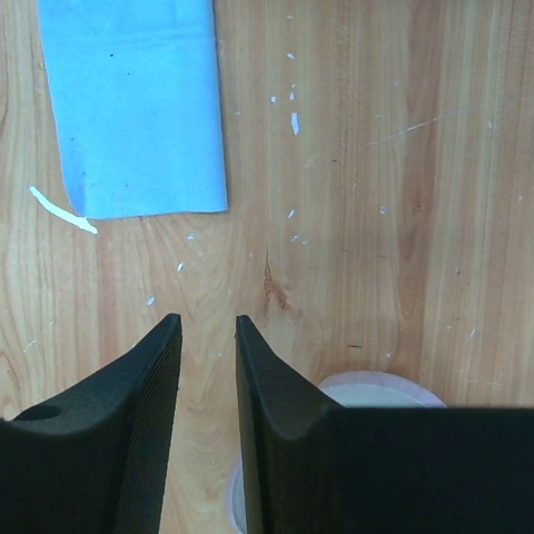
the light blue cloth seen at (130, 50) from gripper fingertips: 11.8 cm
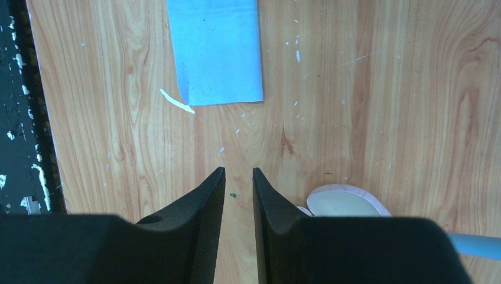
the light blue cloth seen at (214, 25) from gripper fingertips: 12.2 cm
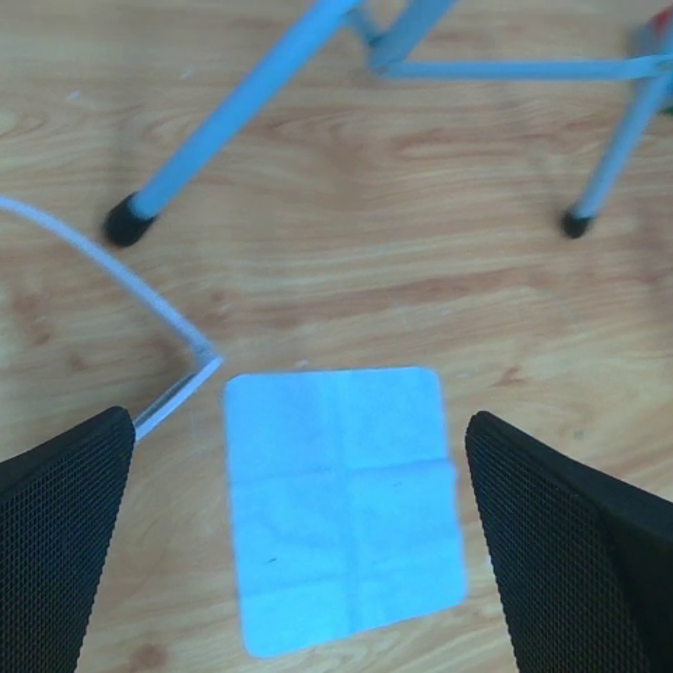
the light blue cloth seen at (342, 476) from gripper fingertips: 19.3 cm
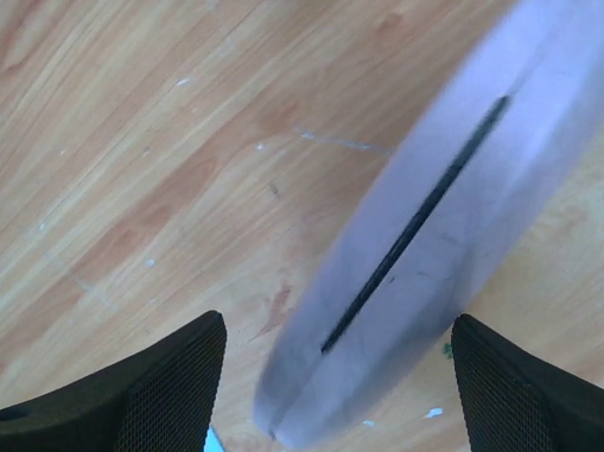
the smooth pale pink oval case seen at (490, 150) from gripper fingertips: 6.6 cm
